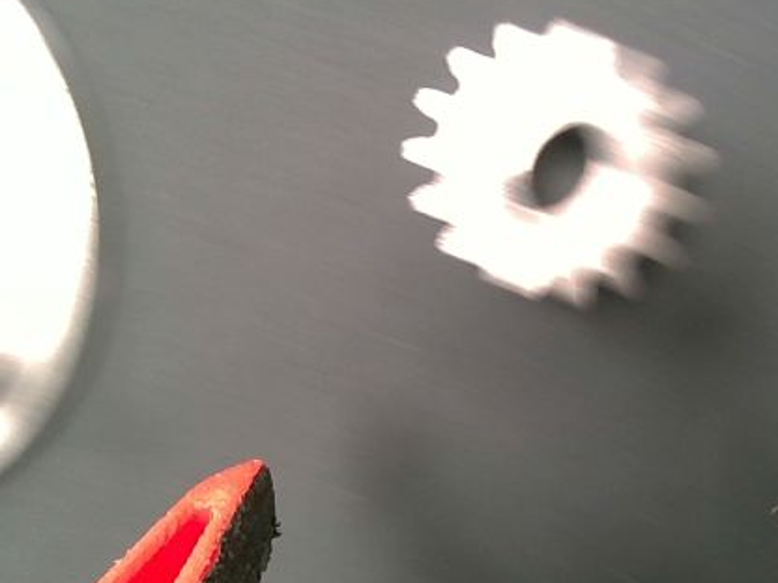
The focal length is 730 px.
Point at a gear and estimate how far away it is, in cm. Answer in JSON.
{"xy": [545, 86], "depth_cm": 11.0}
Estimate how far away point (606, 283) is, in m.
0.14
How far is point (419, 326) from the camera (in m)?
0.14
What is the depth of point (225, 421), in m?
0.15
